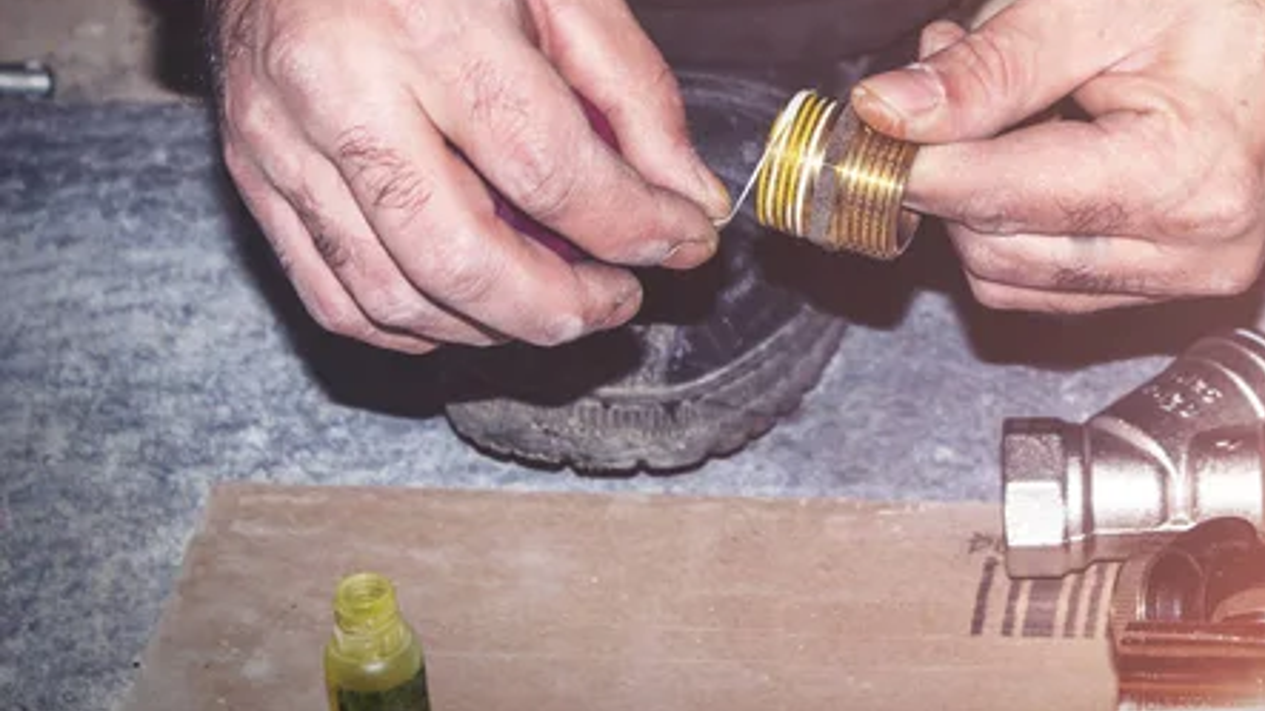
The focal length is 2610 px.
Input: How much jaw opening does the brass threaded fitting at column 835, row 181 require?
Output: 3.2 centimeters
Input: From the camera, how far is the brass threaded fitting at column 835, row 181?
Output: 60.7 centimeters
